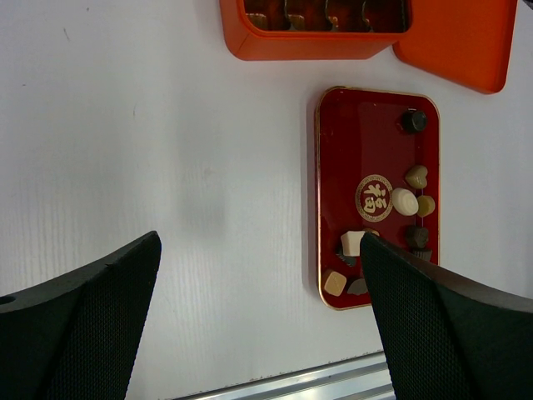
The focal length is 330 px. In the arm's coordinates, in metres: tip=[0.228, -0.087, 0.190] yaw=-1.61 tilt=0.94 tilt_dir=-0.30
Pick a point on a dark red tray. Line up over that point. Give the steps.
Dark red tray: pixel (363, 142)
Going straight down, the gripper lands at: (200, 223)
Offset right in the picture ≈ 0.185 m
Offset up in the picture ≈ 0.090 m
Picture right, in the arm's axes = (cos(yaw), sin(yaw)) = (cos(-1.61), sin(-1.61)) = (-0.039, -0.999)
Picture up, in the arm's axes = (-sin(yaw), cos(yaw)) = (0.999, -0.039)
Move = offset right · picture right + offset up · picture up = 0.185 · (-0.039, -0.999) + 0.090 · (0.999, -0.039) = (0.083, -0.188) m
Goal = tip + move = (0.228, -0.087) + (0.083, -0.188) = (0.311, -0.275) m
Distance to move = √(0.083² + (-0.188)²) = 0.206 m
Lined up before moving (within 0.02 m)? 0.206 ≥ 0.02, so no
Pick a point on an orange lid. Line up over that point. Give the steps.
Orange lid: pixel (458, 39)
Going straight down, the gripper lands at: (200, 223)
Offset right in the picture ≈ 0.328 m
Offset up in the picture ≈ 0.233 m
Picture right, in the arm's axes = (cos(yaw), sin(yaw)) = (cos(-1.61), sin(-1.61)) = (-0.039, -0.999)
Picture up, in the arm's axes = (-sin(yaw), cos(yaw)) = (0.999, -0.039)
Move = offset right · picture right + offset up · picture up = 0.328 · (-0.039, -0.999) + 0.233 · (0.999, -0.039) = (0.220, -0.337) m
Goal = tip + move = (0.228, -0.087) + (0.220, -0.337) = (0.448, -0.424) m
Distance to move = √(0.220² + (-0.337)²) = 0.402 m
Lined up before moving (within 0.02 m)? 0.402 ≥ 0.02, so no
